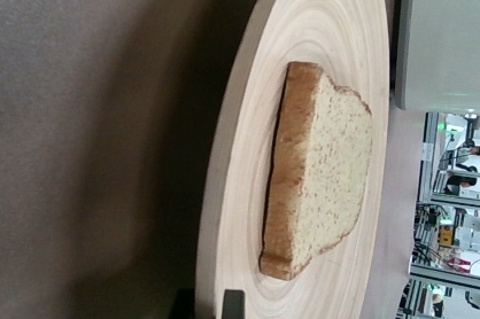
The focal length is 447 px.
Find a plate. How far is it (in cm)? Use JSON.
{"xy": [326, 10], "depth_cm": 25.7}
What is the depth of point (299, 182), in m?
0.24
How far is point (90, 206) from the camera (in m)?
0.15
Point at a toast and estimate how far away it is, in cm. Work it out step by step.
Pixel: (322, 171)
Opposite edges: (303, 270), (332, 81)
Span in the image = sqrt((332 - 303)**2 + (270 - 81)**2) = 191 px
True span ~ 11.0 cm
Distance from the camera = focal length * true span / span in the image = 447 * 11.0 / 191 = 25.7 cm
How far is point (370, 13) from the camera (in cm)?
30.8
